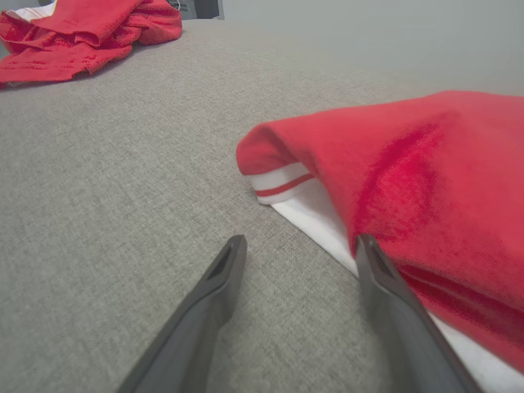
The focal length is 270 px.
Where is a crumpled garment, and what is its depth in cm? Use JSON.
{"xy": [84, 33], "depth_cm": 23.3}
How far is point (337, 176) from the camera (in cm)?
9.7
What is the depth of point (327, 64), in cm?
25.2
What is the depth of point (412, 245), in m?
0.095
